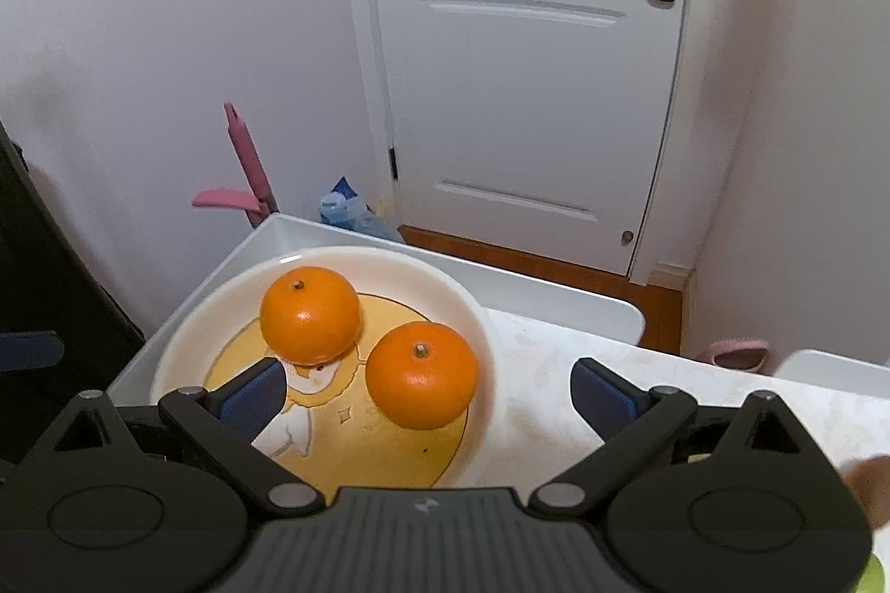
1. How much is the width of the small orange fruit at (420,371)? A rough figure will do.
0.06 meters.
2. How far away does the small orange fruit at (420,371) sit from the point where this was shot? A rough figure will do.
0.22 meters.
